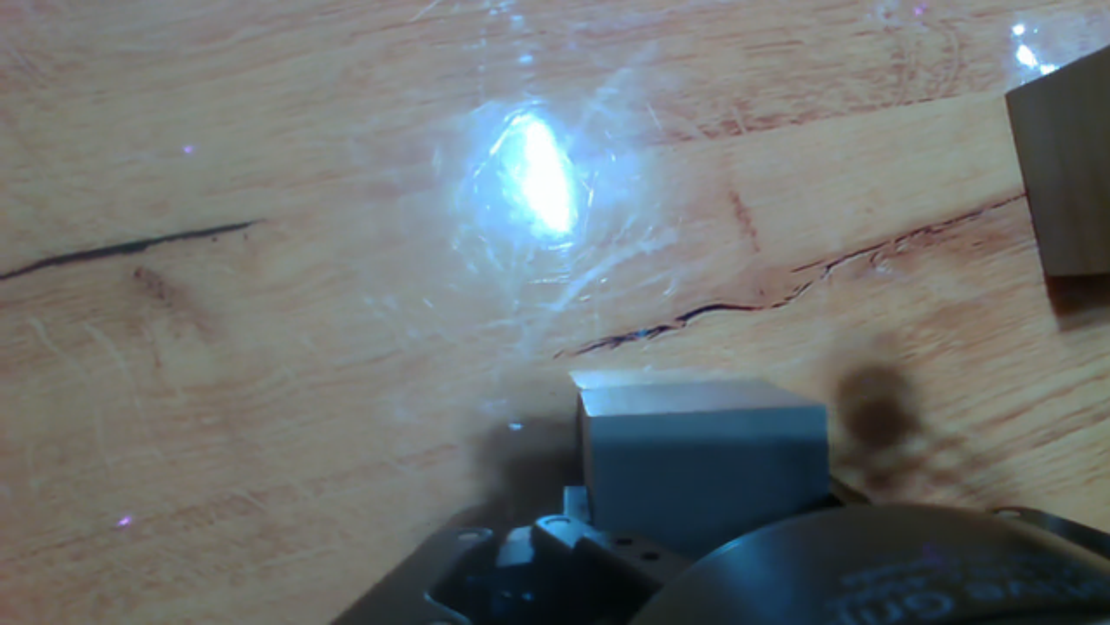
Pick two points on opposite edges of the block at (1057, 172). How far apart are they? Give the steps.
Real size ≈ 6.2 cm
Edges: (1057, 70), (1057, 275)
Size in the image = 275 − 70 = 205 px
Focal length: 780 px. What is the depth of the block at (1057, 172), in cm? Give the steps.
Depth = focal length × real size ÷ size in the image = 780 × 6.2 ÷ 205 = 23.6 cm
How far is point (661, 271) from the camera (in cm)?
24.8
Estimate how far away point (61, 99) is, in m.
0.239
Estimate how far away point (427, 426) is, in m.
0.245
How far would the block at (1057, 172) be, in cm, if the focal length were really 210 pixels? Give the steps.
Depth = focal length × real size ÷ size in the image = 210 × 6.2 ÷ 205 = 6.4 cm
